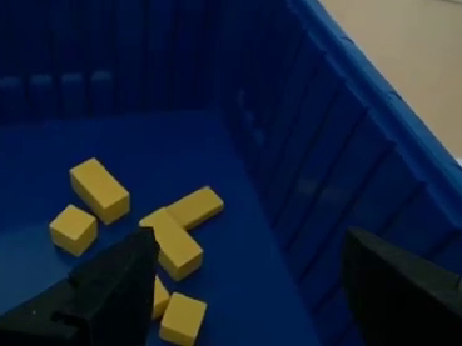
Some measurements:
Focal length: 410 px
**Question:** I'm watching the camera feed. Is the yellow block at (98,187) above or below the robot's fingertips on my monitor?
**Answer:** The yellow block at (98,187) appears above the robot's fingertips in the photo.

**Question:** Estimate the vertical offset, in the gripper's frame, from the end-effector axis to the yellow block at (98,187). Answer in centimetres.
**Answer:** Move the gripper 9.5 cm down.

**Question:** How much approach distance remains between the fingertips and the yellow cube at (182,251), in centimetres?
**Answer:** I'd say 22.1 cm.

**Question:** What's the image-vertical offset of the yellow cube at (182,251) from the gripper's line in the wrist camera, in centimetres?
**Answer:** Looks like 13.6 cm down.

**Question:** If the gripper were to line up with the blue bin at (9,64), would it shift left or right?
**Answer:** The answer is left.

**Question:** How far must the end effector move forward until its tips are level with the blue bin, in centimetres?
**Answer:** Looks like 33.5 cm.

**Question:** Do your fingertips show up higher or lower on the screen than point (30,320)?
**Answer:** In the picture, the fingertips appear higher than point (30,320).

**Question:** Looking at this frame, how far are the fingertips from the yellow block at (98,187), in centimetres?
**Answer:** 31.1 cm away.

